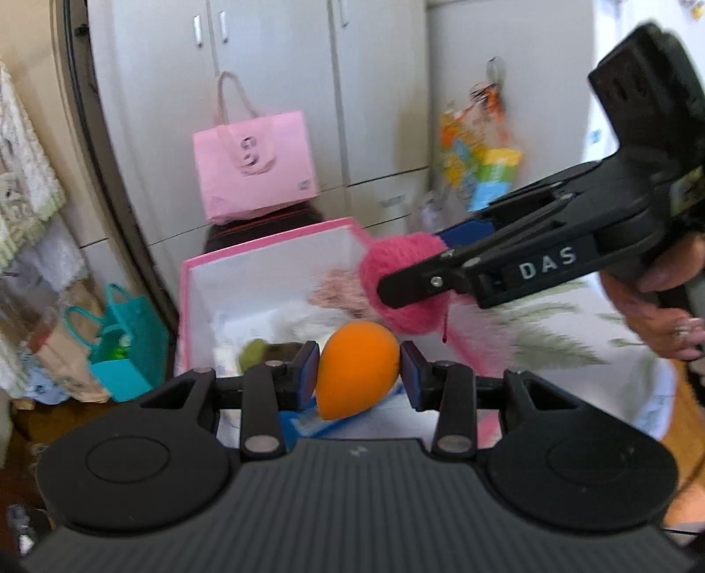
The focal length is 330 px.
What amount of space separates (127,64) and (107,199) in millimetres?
397

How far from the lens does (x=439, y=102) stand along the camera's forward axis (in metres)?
1.04

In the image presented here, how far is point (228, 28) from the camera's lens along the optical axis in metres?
0.67

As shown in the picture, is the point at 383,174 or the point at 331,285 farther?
the point at 383,174

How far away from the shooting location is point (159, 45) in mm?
611

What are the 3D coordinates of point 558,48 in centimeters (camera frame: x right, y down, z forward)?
(45.9, -50.6, 50.7)

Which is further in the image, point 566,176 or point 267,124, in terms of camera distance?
point 267,124

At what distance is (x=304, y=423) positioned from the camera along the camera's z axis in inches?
10.78

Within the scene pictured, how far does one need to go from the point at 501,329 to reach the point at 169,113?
946 millimetres

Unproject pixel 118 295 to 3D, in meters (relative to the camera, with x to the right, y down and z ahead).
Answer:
(-0.839, 0.085, 0.938)

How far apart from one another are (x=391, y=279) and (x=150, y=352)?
1.01 meters

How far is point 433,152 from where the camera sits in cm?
118.2

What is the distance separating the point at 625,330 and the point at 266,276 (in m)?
0.50

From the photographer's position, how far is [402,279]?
0.519ft

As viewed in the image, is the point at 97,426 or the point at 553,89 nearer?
the point at 97,426

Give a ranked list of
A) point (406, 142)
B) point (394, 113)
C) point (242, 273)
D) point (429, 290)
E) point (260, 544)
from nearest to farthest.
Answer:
point (260, 544) → point (429, 290) → point (242, 273) → point (394, 113) → point (406, 142)

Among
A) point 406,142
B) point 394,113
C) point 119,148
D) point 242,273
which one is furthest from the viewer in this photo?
point 406,142

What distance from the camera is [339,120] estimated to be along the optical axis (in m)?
0.98

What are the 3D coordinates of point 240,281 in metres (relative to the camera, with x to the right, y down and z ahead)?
(-0.139, 0.011, 0.380)

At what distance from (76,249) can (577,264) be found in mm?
1307

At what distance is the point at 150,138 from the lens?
0.75 meters

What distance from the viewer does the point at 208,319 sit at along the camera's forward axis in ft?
1.22

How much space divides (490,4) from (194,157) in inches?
38.09
